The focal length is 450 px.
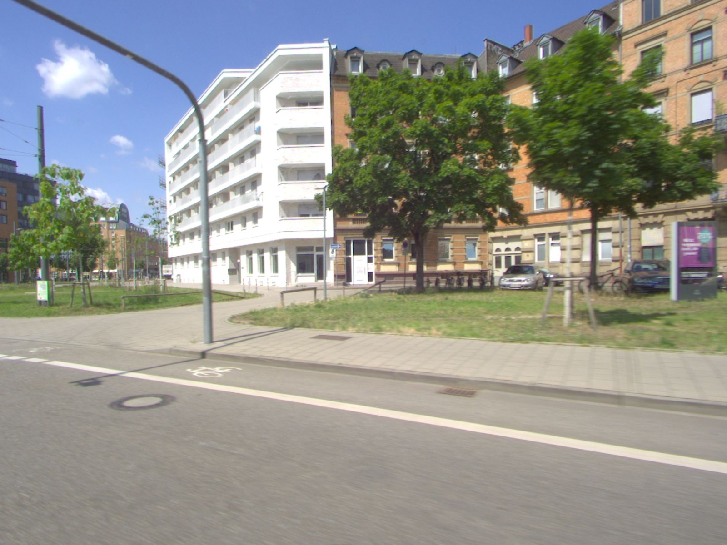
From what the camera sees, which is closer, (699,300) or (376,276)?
(699,300)

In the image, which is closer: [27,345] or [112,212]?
[27,345]

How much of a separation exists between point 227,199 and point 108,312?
1257 inches

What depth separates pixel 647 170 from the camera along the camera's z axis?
14464 mm

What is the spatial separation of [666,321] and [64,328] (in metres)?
15.8

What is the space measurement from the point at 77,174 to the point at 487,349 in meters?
18.5

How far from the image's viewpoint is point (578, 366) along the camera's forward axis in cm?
696

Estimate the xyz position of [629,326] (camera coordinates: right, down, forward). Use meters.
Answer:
(5.97, 1.17, 10.37)

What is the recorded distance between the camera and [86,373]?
7.17 meters

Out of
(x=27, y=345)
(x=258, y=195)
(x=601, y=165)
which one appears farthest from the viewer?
(x=258, y=195)

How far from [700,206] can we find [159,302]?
98.9 ft

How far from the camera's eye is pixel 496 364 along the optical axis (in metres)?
7.22

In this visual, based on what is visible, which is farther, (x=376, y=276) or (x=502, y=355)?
(x=376, y=276)

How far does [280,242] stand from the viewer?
37.3m

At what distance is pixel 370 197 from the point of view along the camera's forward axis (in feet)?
67.7

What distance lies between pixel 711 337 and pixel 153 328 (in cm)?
1283

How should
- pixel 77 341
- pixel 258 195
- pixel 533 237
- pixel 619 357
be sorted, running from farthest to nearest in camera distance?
pixel 258 195
pixel 533 237
pixel 77 341
pixel 619 357

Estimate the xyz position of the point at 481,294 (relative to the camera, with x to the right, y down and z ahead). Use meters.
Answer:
(5.26, 0.98, 20.26)

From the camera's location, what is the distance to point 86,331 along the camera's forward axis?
11999mm

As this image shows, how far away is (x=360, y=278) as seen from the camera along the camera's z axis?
3659 centimetres

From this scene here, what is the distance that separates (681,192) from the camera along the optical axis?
1559 centimetres

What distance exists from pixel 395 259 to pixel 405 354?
29082mm

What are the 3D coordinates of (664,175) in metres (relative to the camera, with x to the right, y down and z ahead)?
(9.62, -2.97, 14.98)
